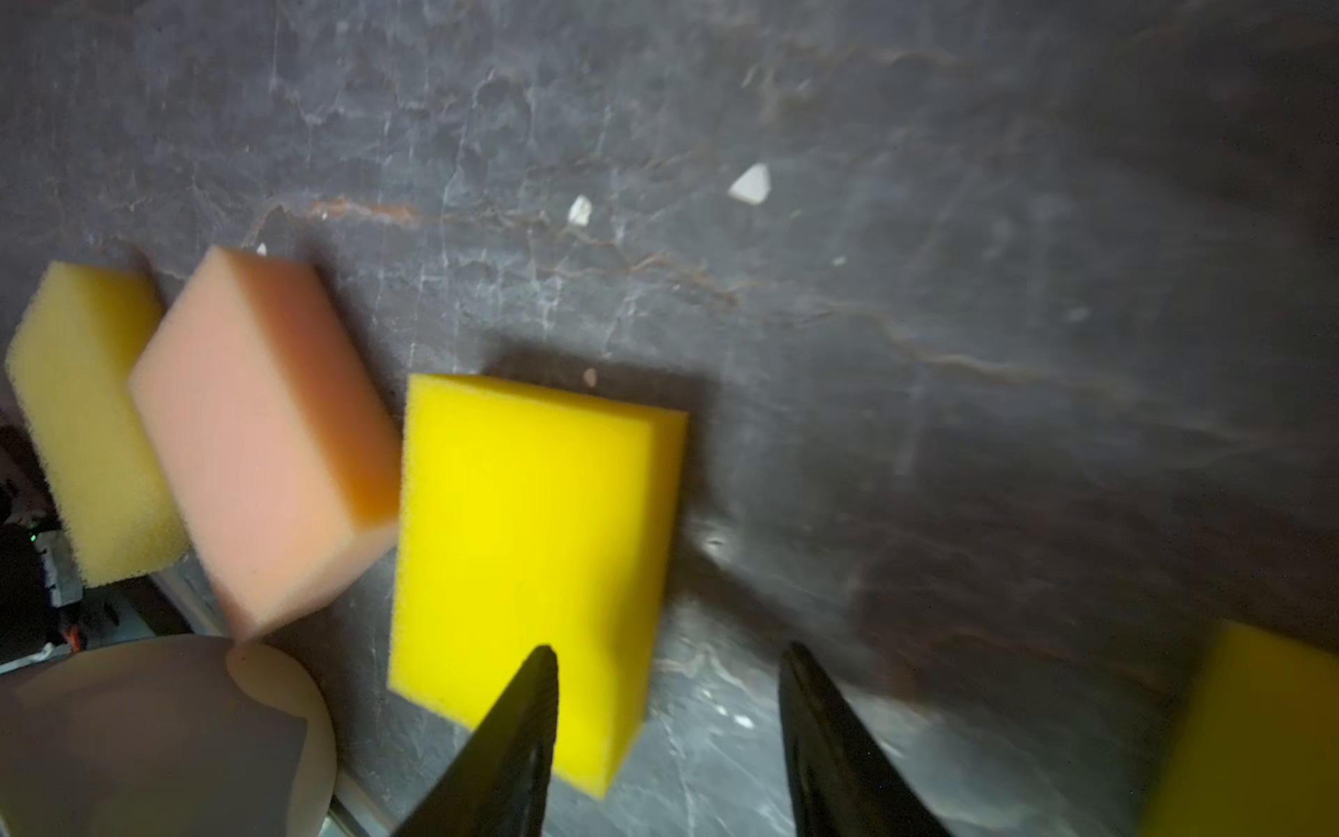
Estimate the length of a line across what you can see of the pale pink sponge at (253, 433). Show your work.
True size ≈ 7.7 cm
Edge pixels: (164, 473), (370, 383)
Size in pixels = √((370 − 164)² + (473 − 383)²) = 225 px
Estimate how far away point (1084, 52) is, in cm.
9.2
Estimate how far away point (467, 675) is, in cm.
12.1
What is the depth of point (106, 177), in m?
0.223
